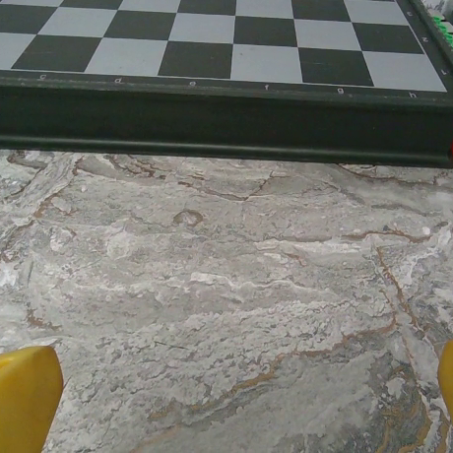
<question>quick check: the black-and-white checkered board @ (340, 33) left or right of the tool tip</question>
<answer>right</answer>
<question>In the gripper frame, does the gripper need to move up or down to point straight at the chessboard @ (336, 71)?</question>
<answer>up</answer>
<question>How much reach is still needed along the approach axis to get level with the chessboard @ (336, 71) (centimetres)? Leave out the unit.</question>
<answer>17</answer>
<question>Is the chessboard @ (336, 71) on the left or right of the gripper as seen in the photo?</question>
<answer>right</answer>
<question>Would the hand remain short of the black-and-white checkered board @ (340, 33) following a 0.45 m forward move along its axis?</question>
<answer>Nope</answer>
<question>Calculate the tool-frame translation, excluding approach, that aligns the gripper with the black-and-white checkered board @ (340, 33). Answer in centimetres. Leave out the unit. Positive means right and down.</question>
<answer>(6, -7)</answer>
